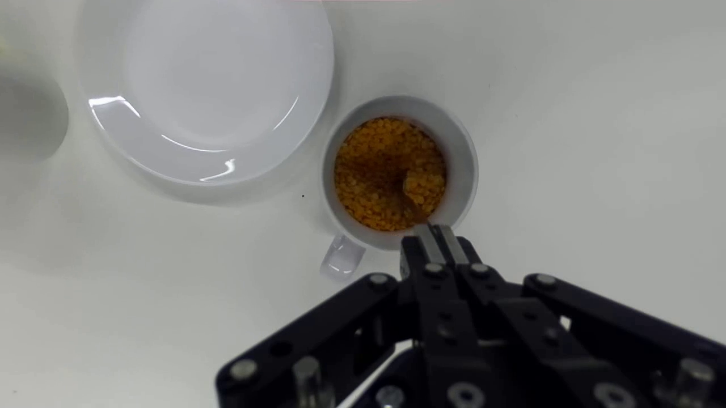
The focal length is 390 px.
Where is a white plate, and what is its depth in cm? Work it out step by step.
Position in the image: (205, 71)
Endpoints: (84, 92), (328, 92)
Span in pixels = 328 - 84 = 244 px
True span ≈ 18.3 cm
Depth = focal length · true span / span in pixels = 390 · 18.3 / 244 = 29.2 cm
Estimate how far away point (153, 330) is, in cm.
31.5
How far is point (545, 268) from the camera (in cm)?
31.7
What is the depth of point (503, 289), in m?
0.114
